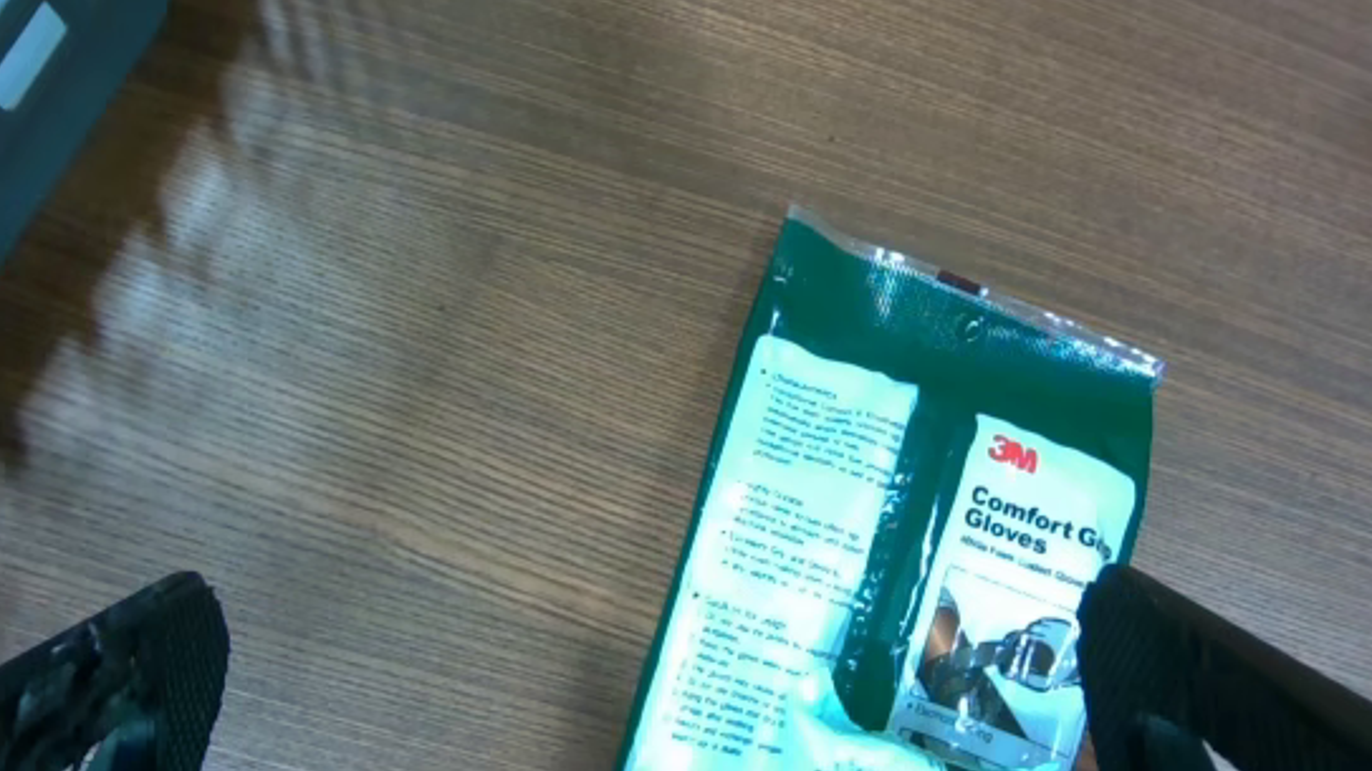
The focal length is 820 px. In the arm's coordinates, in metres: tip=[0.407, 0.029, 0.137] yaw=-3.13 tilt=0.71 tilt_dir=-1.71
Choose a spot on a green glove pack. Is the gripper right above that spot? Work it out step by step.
Green glove pack: pixel (923, 491)
Where the gripper would land: (585, 565)
Error right in the picture ~ 0.097 m
Error up in the picture ~ 0.022 m
Picture right, in the arm's axes = (cos(yaw), sin(yaw)) = (cos(-3.13), sin(-3.13)) = (-1.000, -0.012)
Picture up, in the arm's axes = (-sin(yaw), cos(yaw)) = (0.012, -1.000)
Move = error right * picture right + error up * picture up = 0.097 * (-1.000, -0.012) + 0.022 * (0.012, -1.000) = (-0.097, -0.023) m
Goal = tip + move = (0.407, 0.029) + (-0.097, -0.023) = (0.310, 0.006) m
Length of the move = sqrt((-0.097)**2 + (-0.023)**2) = 0.100 m
Lined up (within 0.02 m)? 0.100 >= 0.02, so no
